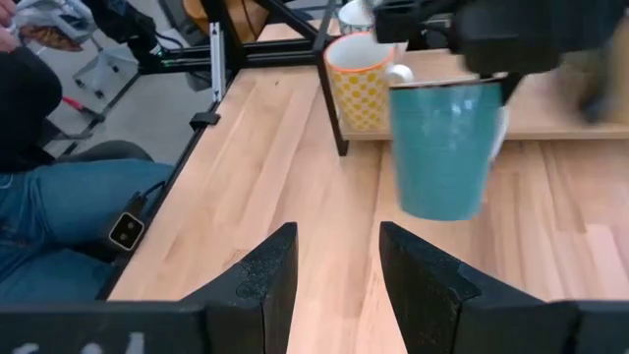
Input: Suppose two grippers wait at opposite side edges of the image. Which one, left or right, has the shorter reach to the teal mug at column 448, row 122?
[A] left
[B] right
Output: [B]
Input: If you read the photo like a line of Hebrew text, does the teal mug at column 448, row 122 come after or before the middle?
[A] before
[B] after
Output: [A]
